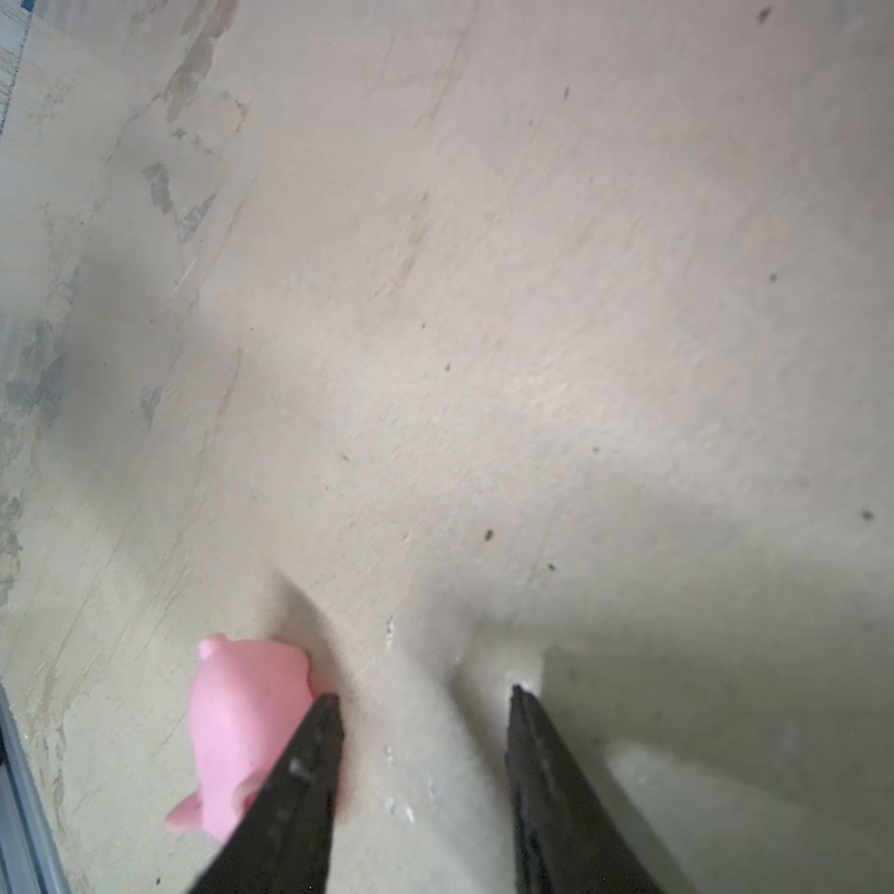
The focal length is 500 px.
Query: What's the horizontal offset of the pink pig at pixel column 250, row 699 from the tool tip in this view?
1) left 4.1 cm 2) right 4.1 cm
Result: 1)
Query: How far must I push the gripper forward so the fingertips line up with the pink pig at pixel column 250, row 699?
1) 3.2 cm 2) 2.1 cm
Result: 2)
